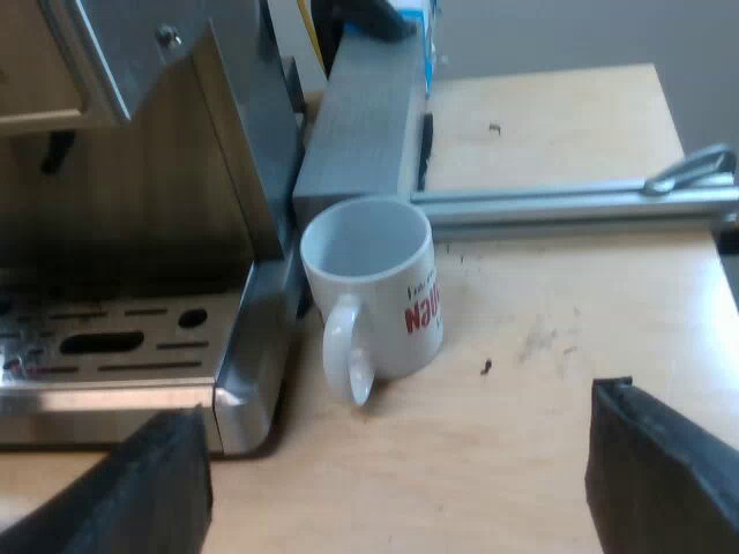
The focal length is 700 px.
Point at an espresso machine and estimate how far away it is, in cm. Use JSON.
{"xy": [152, 143], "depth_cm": 43.9}
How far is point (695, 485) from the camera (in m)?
0.080
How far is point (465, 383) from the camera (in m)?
0.455
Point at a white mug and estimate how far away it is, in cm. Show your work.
Position in the image: (367, 247)
Endpoints: (357, 199), (393, 377)
Span in pixels = √((393 − 357)² + (377 − 199)²) = 182 px
Real span ≈ 11.9 cm
Distance = focal length × real span / span in pixels = 700 × 11.9 / 182 = 45.8 cm
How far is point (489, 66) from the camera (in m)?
1.217
